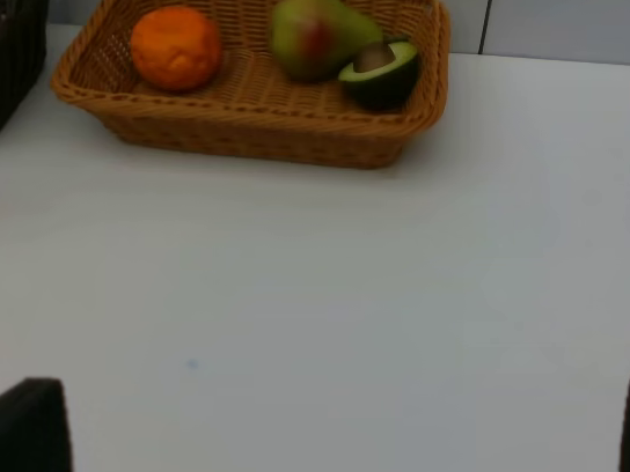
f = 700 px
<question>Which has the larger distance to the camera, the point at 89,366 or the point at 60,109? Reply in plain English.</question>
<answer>I think the point at 60,109.</answer>
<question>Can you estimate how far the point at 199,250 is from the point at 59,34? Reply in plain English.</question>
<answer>About 32.9 cm.</answer>
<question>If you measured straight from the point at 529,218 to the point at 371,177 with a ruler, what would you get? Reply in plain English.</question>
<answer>That's roughly 12.5 cm.</answer>
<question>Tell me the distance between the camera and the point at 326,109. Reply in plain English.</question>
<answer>Around 60.3 cm.</answer>
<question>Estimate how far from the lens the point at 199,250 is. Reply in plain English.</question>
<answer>50.7 cm.</answer>
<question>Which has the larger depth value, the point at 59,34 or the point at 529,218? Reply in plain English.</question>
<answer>The point at 59,34, I'd say.</answer>
